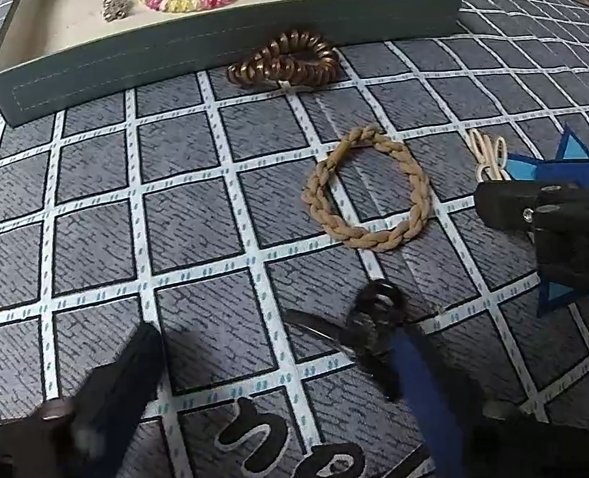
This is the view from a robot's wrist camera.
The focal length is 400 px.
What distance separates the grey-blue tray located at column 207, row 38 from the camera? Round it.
about 7 inches
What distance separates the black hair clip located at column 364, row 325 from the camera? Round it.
about 5 inches
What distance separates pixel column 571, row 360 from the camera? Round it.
about 5 inches
